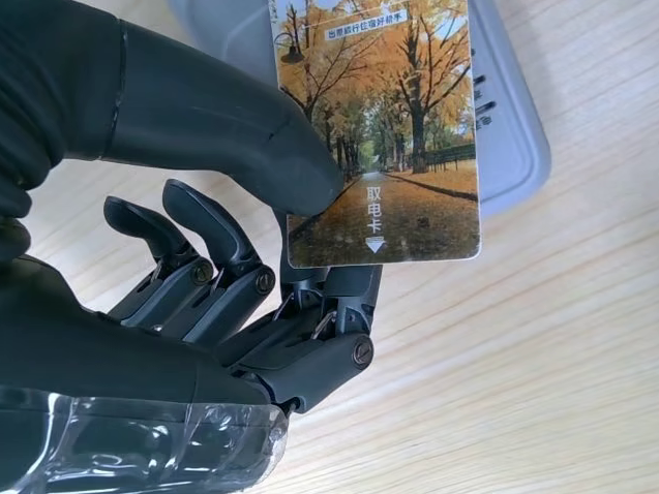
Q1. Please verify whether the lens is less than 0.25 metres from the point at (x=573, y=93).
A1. yes

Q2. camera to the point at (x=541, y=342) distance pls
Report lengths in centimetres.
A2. Close to 18.5 centimetres.

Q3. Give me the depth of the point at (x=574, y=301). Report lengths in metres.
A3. Roughly 0.176 metres.

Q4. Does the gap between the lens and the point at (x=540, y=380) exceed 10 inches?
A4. no

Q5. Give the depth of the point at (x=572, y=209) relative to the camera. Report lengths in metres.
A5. Estimated at 0.163 metres.

